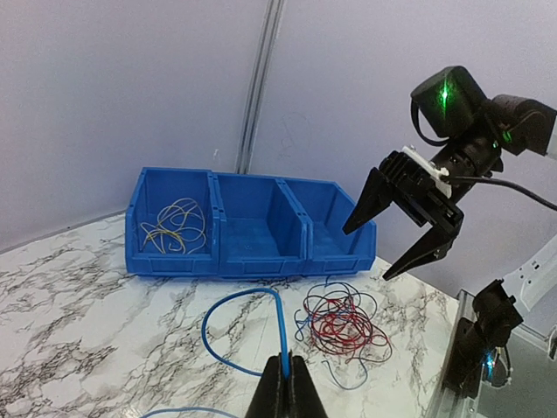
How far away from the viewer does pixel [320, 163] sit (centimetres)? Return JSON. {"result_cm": 77.6}
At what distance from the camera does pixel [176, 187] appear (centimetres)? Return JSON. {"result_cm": 61.6}
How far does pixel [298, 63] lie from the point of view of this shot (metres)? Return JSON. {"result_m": 0.730}
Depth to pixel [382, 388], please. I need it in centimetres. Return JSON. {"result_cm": 35.3}
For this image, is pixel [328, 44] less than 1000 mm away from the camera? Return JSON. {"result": true}
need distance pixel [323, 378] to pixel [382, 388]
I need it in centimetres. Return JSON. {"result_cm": 9.0}
